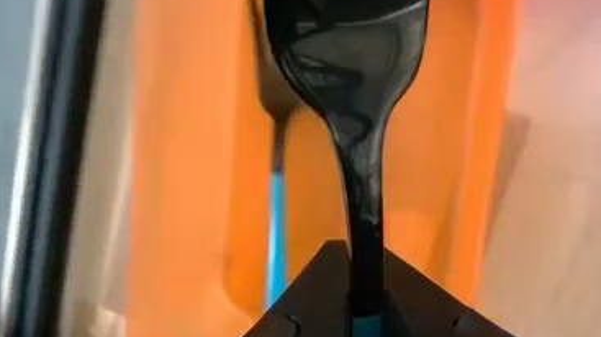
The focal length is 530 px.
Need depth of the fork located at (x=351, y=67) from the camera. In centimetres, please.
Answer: Approximately 8.4 cm
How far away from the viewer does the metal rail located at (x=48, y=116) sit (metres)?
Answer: Approximately 0.270 m
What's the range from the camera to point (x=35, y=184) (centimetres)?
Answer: Approximately 27.8 cm
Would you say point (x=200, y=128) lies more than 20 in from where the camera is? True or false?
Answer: False
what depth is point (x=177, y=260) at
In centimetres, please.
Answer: Approximately 23.4 cm
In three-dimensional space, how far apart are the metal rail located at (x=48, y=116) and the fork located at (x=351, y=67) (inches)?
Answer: Approximately 9.1 in
